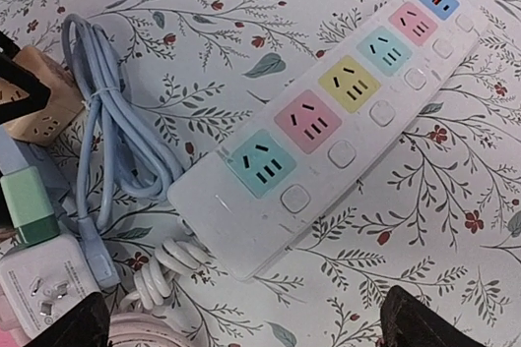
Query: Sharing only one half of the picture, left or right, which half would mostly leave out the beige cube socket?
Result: Right
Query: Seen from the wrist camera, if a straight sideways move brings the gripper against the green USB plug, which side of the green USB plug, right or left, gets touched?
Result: Right
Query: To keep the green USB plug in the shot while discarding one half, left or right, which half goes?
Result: Right
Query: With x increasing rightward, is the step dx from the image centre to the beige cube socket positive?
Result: No
